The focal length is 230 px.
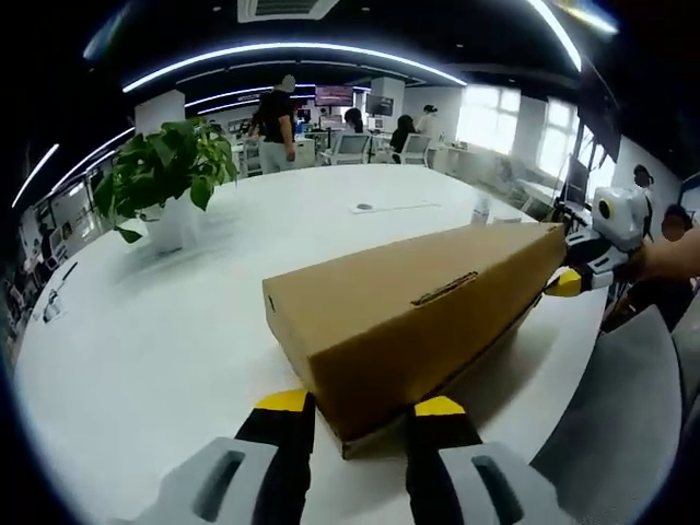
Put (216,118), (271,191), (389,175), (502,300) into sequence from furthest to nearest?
(216,118), (389,175), (271,191), (502,300)

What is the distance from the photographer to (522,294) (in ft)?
0.42

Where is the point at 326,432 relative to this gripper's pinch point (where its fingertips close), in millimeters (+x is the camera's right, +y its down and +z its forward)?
(-29, 84, 53)

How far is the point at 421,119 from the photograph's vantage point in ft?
8.67

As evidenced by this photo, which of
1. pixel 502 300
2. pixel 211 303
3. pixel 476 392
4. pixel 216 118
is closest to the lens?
pixel 502 300

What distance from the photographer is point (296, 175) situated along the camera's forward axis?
0.85 m

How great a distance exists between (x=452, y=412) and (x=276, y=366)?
7.85 inches

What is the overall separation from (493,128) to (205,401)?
5421 millimetres

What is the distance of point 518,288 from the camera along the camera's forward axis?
124 millimetres

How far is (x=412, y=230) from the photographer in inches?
19.41

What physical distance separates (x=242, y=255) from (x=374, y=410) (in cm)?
39.5

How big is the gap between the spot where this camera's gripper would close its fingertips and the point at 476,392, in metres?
0.17

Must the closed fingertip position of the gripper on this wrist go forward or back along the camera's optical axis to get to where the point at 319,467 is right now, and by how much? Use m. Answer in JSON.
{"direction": "forward", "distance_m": 0.025}

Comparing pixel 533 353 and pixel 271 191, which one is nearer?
pixel 533 353

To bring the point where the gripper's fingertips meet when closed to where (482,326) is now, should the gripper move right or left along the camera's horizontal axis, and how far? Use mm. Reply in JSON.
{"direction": "right", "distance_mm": 65}

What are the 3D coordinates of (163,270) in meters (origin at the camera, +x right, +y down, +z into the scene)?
(-0.403, -0.028, 0.341)

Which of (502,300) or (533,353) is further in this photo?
(533,353)

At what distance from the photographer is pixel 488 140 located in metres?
3.55

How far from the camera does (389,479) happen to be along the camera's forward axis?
143 mm

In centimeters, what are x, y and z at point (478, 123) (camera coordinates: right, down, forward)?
(249.8, -343.7, 353.4)

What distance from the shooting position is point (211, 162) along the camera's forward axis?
0.37m

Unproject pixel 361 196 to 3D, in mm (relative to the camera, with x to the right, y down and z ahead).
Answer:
(1, -261, 649)

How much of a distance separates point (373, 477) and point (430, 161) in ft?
13.38

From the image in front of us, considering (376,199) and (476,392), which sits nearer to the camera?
(476,392)

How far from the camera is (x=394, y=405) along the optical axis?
8.1cm

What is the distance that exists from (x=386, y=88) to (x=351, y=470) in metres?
6.51

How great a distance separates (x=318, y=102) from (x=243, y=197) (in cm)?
283.6
